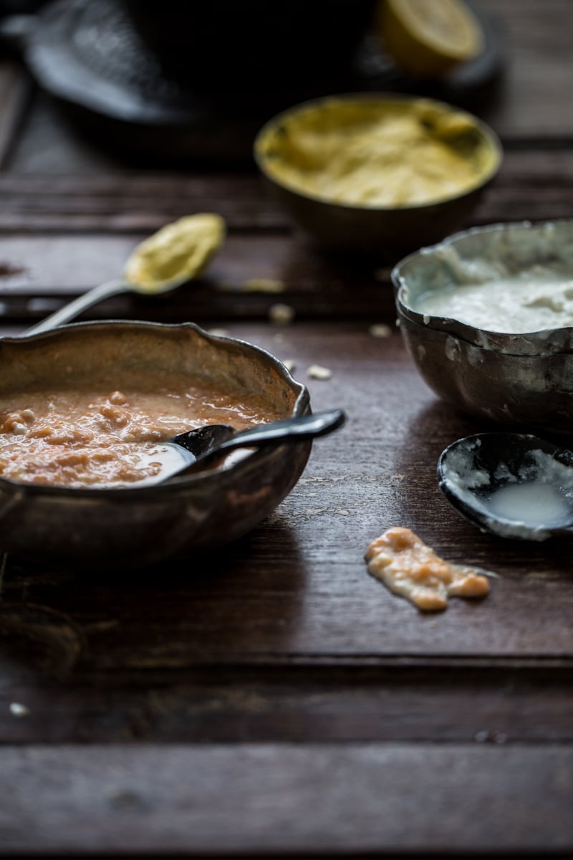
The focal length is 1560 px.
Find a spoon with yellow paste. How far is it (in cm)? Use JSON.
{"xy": [154, 264], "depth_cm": 67.1}
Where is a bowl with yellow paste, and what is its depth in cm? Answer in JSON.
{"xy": [376, 169], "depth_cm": 69.8}
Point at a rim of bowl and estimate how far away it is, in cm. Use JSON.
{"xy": [378, 98], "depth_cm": 75.3}
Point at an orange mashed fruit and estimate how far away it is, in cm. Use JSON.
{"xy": [420, 571], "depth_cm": 50.1}
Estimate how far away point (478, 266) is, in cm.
59.0
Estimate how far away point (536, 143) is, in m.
0.819
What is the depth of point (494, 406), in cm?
54.6
